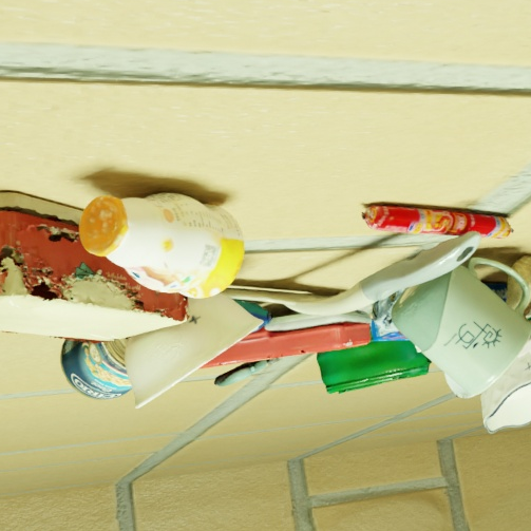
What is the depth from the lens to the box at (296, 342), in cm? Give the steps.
Opposite edges: (202, 365), (371, 341)
Physical size across the line of sight ≈ 17.2 cm
Size in pixels = √((371 − 202)² + (365 − 341)²) = 171 px
Focal length ≈ 970 px
Distance from the camera = focal length × physical size ÷ size in pixels = 970 × 17.2 ÷ 171 = 97.6 cm
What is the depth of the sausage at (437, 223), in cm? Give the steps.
Opposite edges: (362, 216), (511, 226)
Physical size across the line of sight ≈ 11.4 cm
Size in pixels = √((511 − 362)² + (226 − 216)²) = 149 px
Distance from the camera = focal length × physical size ÷ size in pixels = 970 × 11.4 ÷ 149 = 74.2 cm
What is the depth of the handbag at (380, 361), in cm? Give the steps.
Opposite edges: (322, 382), (427, 359)
Physical size across the line of sight ≈ 13.1 cm
Size in pixels = √((427 − 322)² + (382 − 359)²) = 107 px
Distance from the camera = focal length × physical size ÷ size in pixels = 970 × 13.1 ÷ 107 = 118.8 cm
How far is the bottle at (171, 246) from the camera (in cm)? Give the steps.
Opposite edges: (82, 213), (240, 267)
Physical size across the line of sight ≈ 10.4 cm
Size in pixels = √((240 − 82)² + (267 − 213)²) = 167 px
Distance from the camera = focal length × physical size ÷ size in pixels = 970 × 10.4 ÷ 167 = 60.4 cm
